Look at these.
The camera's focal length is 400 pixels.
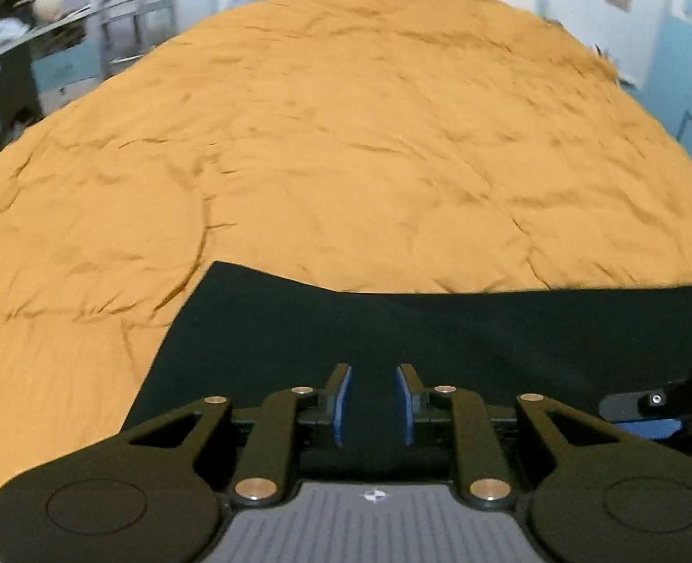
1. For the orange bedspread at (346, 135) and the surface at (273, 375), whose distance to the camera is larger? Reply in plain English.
Depth comparison of the orange bedspread at (346, 135) and the surface at (273, 375): the farther is the orange bedspread at (346, 135).
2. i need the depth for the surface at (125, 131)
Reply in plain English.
In camera coordinates, the surface at (125, 131) has a depth of 55.9cm.
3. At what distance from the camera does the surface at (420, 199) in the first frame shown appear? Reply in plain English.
Relative to the camera, the surface at (420, 199) in the first frame shown sits at a depth of 44.2cm.
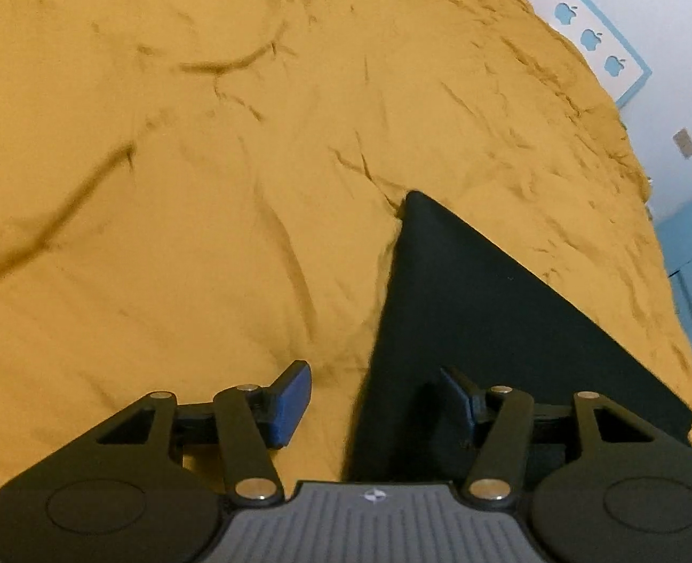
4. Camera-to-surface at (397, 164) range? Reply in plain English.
The surface at (397, 164) is at a depth of 30.2cm.
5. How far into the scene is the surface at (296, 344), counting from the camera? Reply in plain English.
The camera is separated from the surface at (296, 344) by 15.3cm.
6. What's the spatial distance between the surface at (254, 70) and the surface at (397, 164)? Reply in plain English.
Measured in 3D, the distance from the surface at (254, 70) to the surface at (397, 164) is 13.9cm.
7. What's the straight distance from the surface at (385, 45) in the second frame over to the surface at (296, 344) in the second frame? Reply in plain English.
The surface at (385, 45) in the second frame and the surface at (296, 344) in the second frame are 44.6cm apart.
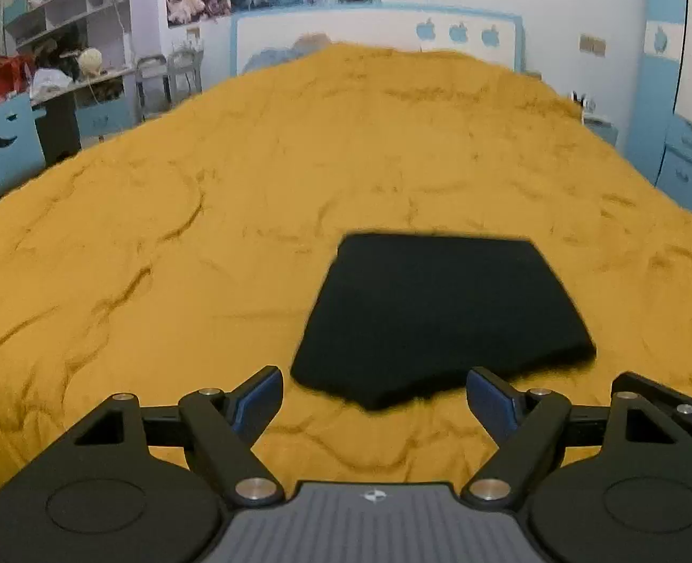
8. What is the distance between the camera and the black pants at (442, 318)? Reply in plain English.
In this image, the depth of the black pants at (442, 318) is roughly 32.7cm.
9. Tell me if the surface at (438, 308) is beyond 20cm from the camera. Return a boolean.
True
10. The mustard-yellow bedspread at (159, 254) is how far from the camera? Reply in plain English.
The mustard-yellow bedspread at (159, 254) lies at roughly 49.9cm from the camera.
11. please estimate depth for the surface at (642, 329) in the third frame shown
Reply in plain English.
The surface at (642, 329) in the third frame shown is at a depth of 31.1cm.
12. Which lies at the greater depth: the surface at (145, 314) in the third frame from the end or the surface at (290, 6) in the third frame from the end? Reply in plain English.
For the surface at (145, 314) in the third frame from the end versus the surface at (290, 6) in the third frame from the end, the deeper object is the surface at (290, 6) in the third frame from the end.
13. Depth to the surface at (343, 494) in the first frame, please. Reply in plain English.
The range from the camera to the surface at (343, 494) in the first frame is 6.1cm.
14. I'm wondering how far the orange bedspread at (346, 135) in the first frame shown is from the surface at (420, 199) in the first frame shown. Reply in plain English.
The real-world distance between the surface at (420, 199) in the first frame shown and the orange bedspread at (346, 135) in the first frame shown is approximately 19.1cm.
